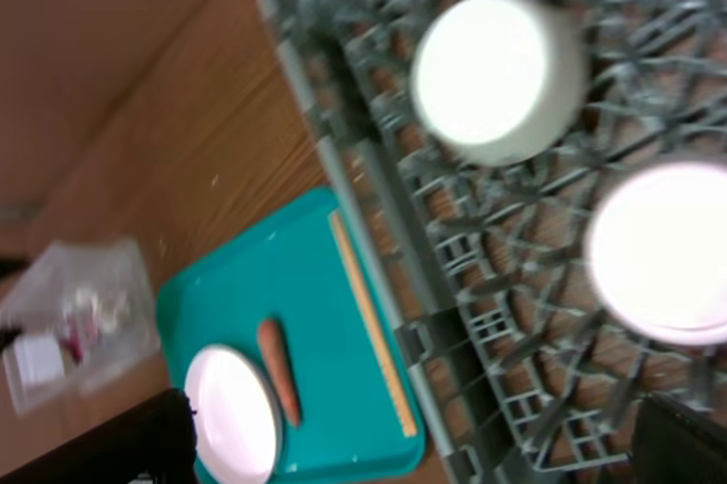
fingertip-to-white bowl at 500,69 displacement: right 0.055 m; up 0.048 m; forward 0.243 m
